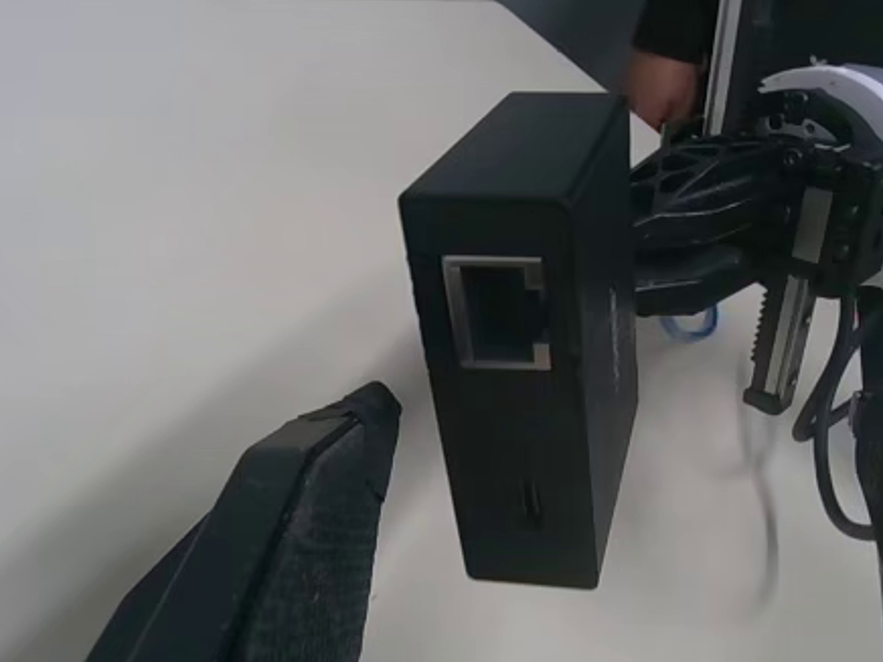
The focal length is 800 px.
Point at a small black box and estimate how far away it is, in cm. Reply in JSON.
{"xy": [519, 241], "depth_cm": 9.5}
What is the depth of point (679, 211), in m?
0.17
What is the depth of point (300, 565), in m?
0.07
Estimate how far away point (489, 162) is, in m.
0.10
